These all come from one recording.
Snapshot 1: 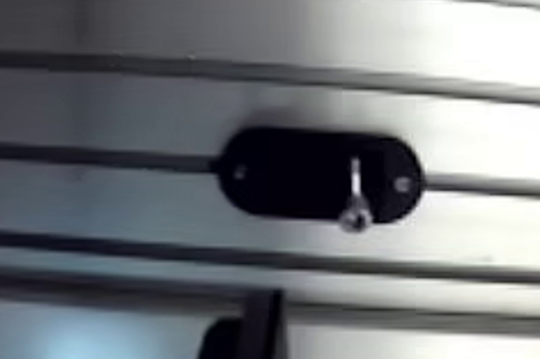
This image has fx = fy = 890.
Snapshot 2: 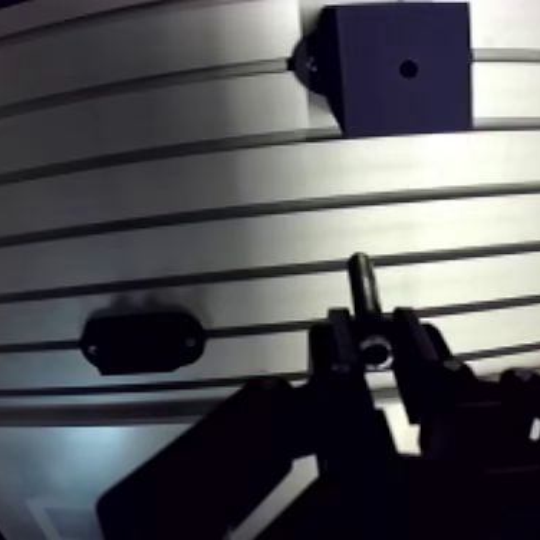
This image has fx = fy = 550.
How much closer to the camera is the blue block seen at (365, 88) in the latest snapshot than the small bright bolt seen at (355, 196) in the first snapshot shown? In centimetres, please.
13.3
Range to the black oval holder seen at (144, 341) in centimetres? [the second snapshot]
42.5
